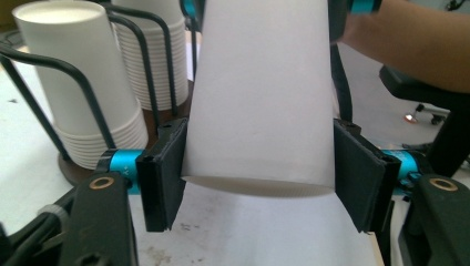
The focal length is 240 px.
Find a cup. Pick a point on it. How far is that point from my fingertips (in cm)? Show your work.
Where the fingertips would meet: at (255, 148), depth: about 11.4 cm
Cup: at (257, 94), depth: about 8.0 cm
Ahead = object depth - fingertip depth = 8.0 - 11.4 = -3.4 cm
Right of the fingertips: about -0.2 cm
Down from the fingertips: about -2.0 cm
Straight-line distance = sqrt(ahead^2 + right^2 + down^2) = sqrt((-3.4)^2 + (-0.2)^2 + (-2.0)^2) = 3.9 cm
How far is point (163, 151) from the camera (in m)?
0.08
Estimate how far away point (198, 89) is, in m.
0.09
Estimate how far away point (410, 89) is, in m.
0.32
